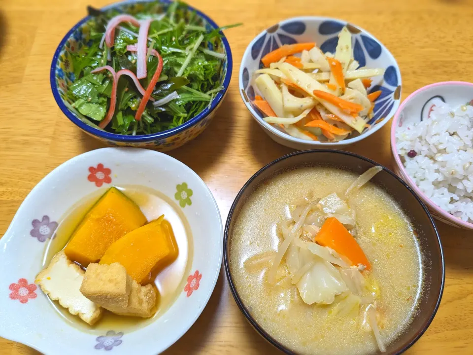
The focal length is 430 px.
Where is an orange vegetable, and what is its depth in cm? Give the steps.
Location: (103, 227)
Edges: (71, 259), (131, 200)
Size in the image = √((131 − 71)² + (259 − 200)²) = 84 px
Physical size ≈ 5.3 cm
Depth = focal length × physical size / size in the image = 430 × 5.3 / 84 = 27.1 cm
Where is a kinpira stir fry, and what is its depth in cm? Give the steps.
Location: (316, 91)
Edges: (255, 81), (375, 99)
Size in the image = √((375 − 255)² + (99 − 81)²) = 121 px
Physical size ≈ 8.2 cm
Depth = focal length × physical size / size in the image = 430 × 8.2 / 121 = 29.1 cm
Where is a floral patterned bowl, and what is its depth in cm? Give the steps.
Location: (325, 43)
Edges: (243, 59), (399, 83)
Size in the image = √((399 − 243)² + (83 − 59)²) = 158 px
Physical size ≈ 11.1 cm
Depth = focal length × physical size / size in the image = 430 × 11.1 / 158 = 30.2 cm
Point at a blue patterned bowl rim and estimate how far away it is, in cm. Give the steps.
Location: (314, 142)
Edges: (238, 74), (399, 100)
Size in the image = √((399 − 238)² + (100 − 74)²) = 163 px
Physical size ≈ 10.4 cm
Depth = focal length × physical size / size in the image = 430 × 10.4 / 163 = 27.4 cm
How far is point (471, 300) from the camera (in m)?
0.27
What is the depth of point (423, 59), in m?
0.34
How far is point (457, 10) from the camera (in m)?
0.36
